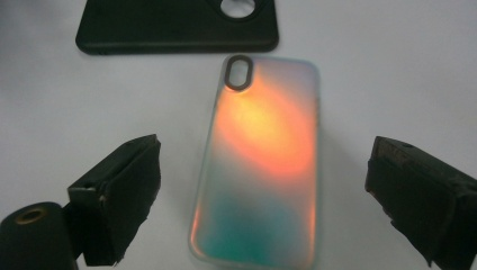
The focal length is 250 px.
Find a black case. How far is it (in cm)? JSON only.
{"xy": [174, 26], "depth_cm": 19.8}
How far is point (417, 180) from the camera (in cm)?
6.8
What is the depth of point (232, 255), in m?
0.144
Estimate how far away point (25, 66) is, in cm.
19.4
